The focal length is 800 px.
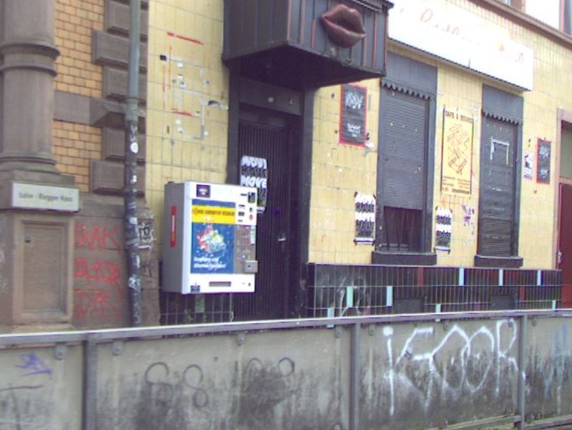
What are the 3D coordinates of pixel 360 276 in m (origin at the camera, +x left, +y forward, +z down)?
(-0.91, 10.10, 0.75)

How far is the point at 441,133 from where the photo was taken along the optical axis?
11770mm

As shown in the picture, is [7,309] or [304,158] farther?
[304,158]

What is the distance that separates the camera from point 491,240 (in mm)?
12863

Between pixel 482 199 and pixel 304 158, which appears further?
pixel 482 199

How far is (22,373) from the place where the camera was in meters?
3.50

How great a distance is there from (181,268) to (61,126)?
5.52 feet

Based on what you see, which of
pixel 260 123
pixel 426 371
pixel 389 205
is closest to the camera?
pixel 426 371

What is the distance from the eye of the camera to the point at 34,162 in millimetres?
6204

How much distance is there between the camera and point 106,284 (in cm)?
700

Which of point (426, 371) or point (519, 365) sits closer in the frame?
point (426, 371)

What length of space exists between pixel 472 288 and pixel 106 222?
678 cm

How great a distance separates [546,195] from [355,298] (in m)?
5.76

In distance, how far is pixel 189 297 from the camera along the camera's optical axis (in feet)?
26.0

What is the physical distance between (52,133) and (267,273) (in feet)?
11.6

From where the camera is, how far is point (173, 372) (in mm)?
4181

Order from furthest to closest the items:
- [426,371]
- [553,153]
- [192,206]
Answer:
[553,153], [192,206], [426,371]

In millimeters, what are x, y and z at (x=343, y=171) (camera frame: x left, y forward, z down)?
(-686, 10017, -499)

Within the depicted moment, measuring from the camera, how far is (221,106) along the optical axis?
27.8 feet

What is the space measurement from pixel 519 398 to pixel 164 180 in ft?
12.3

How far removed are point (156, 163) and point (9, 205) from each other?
78.3 inches

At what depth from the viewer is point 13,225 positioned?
19.9 ft

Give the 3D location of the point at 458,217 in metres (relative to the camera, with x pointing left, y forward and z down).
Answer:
(-2.51, 12.18, 0.04)
